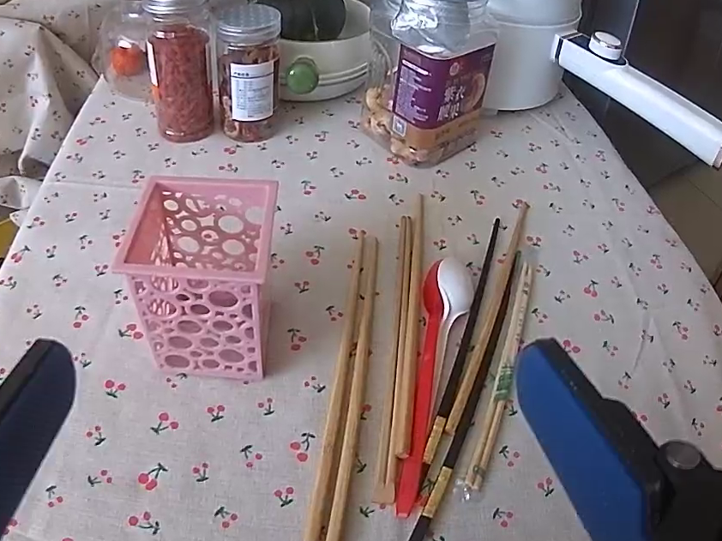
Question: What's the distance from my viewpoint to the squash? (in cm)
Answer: 52.1 centimetres.

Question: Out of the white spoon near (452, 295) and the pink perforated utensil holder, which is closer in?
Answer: The pink perforated utensil holder.

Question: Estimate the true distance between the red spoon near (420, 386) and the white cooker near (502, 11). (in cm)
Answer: 35.4 centimetres.

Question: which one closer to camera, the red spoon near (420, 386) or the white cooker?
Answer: The red spoon.

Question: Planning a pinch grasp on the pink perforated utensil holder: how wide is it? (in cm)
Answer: 7.5 centimetres.

